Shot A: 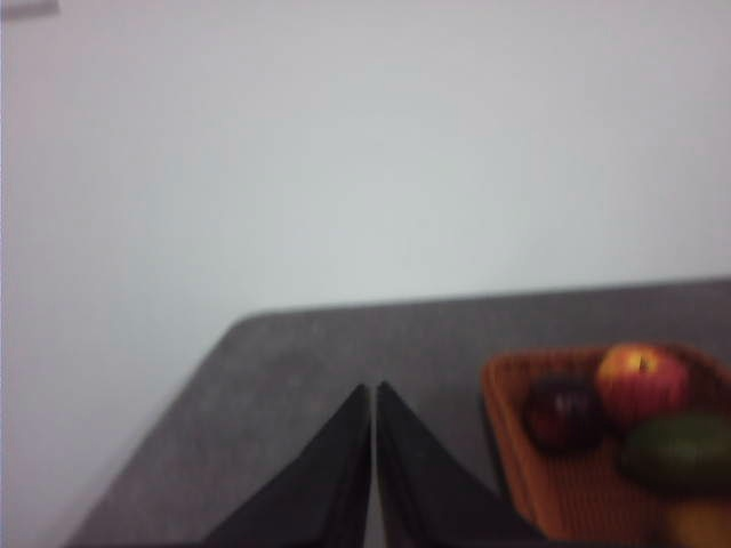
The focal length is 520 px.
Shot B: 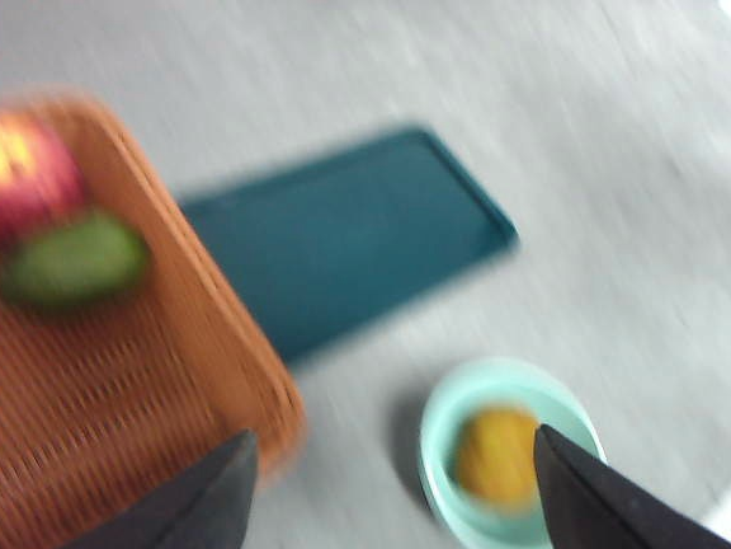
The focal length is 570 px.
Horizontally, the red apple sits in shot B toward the left.
